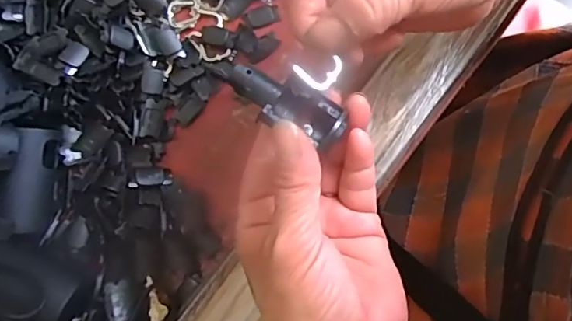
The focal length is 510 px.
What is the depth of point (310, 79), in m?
0.20
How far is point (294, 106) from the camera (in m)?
0.21
